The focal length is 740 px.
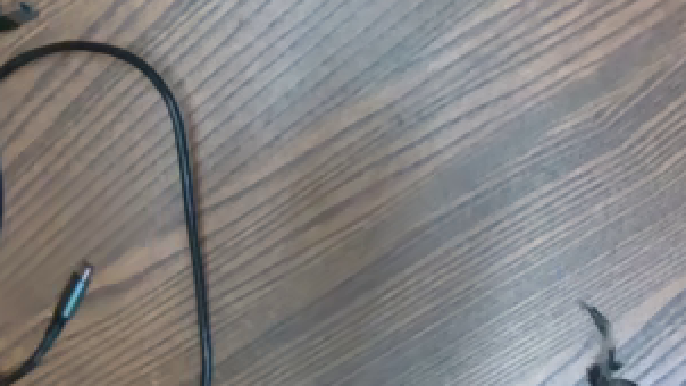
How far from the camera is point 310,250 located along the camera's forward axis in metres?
0.376

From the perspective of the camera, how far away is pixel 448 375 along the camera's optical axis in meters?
0.383

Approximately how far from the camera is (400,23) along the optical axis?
0.363 metres

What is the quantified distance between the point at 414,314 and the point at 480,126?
100 millimetres

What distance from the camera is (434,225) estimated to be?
0.374 metres

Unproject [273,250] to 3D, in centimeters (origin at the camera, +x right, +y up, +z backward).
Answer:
(-3.6, -2.9, -37.6)

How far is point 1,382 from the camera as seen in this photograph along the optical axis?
385mm

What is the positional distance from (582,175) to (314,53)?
145mm

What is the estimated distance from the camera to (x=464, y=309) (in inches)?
14.92

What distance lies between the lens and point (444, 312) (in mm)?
379

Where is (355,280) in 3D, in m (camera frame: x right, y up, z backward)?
(0.005, -0.044, -0.378)

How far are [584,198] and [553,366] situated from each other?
3.37 inches

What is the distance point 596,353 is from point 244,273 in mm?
180

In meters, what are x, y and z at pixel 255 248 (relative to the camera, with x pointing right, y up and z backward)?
(-0.045, -0.028, -0.376)

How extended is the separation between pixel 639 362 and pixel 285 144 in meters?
0.206

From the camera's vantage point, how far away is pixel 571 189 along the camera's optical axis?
372 mm

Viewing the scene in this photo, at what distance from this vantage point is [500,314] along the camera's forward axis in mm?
379

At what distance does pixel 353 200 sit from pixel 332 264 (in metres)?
0.034
